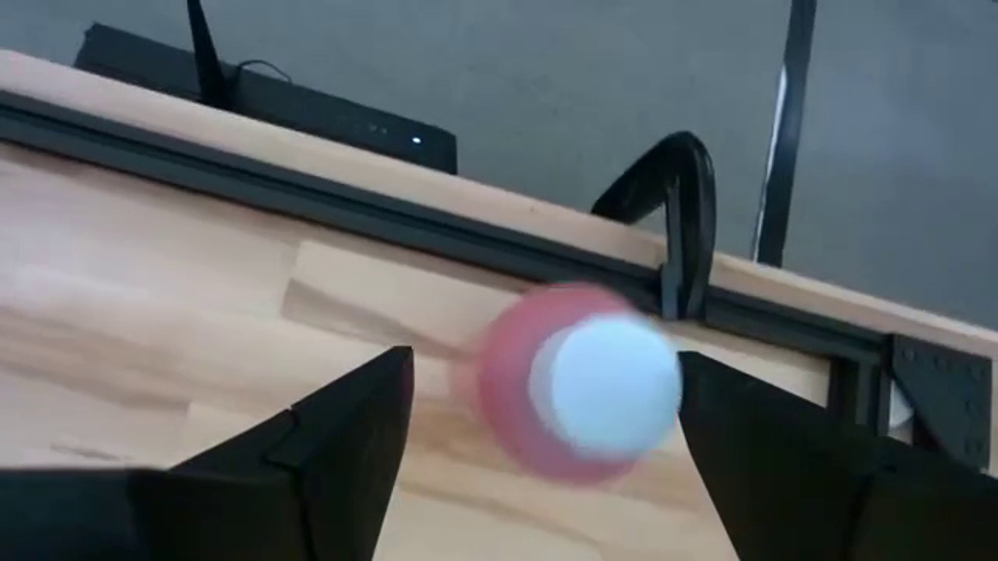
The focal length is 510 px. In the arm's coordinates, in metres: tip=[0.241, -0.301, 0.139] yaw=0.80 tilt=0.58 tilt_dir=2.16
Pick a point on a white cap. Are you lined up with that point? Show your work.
White cap: pixel (616, 382)
Spot straight below the gripper: (547, 367)
Gap right in the picture ≈ 0.013 m
Gap up in the picture ≈ -0.004 m
Picture right, in the arm's axes = (cos(yaw), sin(yaw)) = (cos(0.80), sin(0.80)) = (0.697, 0.717)
Picture up, in the arm's axes = (-sin(yaw), cos(yaw)) = (-0.717, 0.697)
Move = gap right × picture right + gap up × picture up = 0.013 × (0.697, 0.717) + (-0.004) × (-0.717, 0.697) = (0.012, 0.007) m
Goal = tip + move = (0.241, -0.301) + (0.012, 0.007) = (0.253, -0.294) m
Distance to move = √(0.012² + 0.007²) = 0.014 m
Lined up (within 0.02 m)? 0.014 < 0.02, so yes
